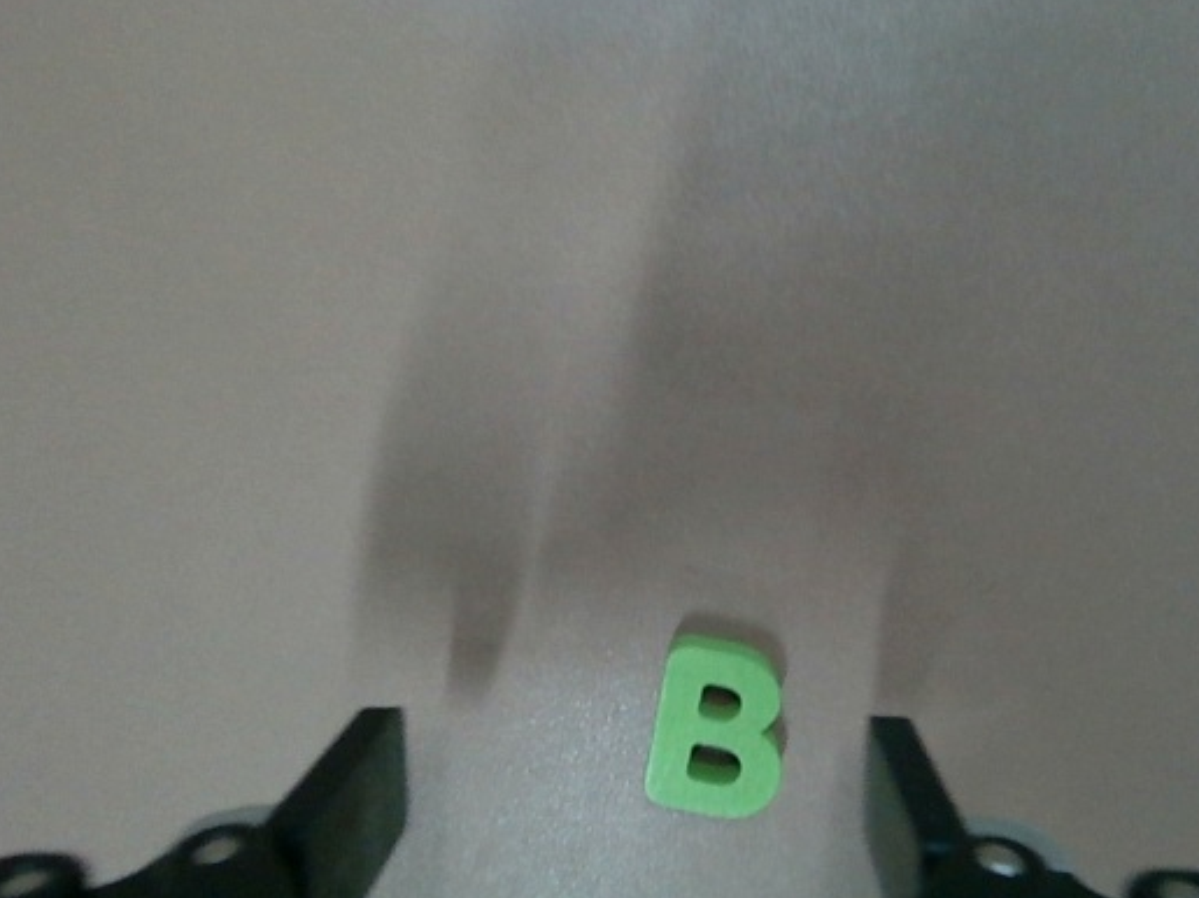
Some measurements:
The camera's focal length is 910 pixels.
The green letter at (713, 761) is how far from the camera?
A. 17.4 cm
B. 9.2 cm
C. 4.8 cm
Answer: A
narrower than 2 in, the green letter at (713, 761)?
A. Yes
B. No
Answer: A
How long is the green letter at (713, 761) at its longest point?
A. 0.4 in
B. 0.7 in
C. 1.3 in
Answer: C
